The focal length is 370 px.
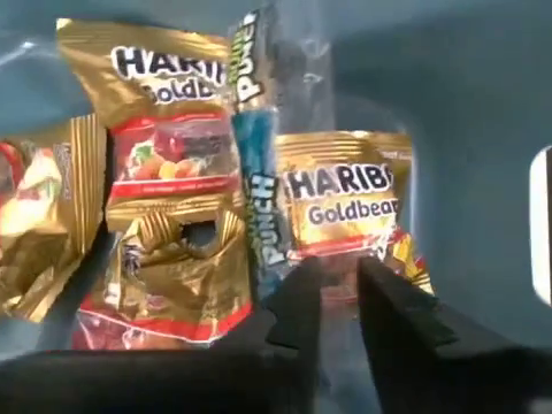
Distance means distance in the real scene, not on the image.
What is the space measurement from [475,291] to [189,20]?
130 millimetres

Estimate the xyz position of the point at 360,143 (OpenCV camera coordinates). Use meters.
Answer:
(0.031, -0.024, 0.136)

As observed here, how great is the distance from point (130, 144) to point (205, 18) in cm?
4.7

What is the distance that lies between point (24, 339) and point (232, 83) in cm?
10.3

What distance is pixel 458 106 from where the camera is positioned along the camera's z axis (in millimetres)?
126

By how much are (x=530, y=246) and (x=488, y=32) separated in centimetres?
6.6

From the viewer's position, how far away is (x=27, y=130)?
0.436 feet

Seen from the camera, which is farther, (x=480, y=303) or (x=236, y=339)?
(x=480, y=303)

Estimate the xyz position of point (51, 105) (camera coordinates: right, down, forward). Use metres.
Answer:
(-0.079, -0.036, 0.139)

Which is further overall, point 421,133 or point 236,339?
point 421,133

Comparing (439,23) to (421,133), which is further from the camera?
(421,133)

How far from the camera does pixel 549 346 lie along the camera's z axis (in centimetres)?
9.7

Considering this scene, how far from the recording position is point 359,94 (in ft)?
0.476

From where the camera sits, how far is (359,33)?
12.0 cm

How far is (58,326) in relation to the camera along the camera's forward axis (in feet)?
0.408

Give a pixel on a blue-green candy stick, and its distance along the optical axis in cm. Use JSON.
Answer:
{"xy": [253, 173], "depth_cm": 11.5}

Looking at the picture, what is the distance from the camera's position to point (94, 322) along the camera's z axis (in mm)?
117

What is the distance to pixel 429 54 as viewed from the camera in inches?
4.78
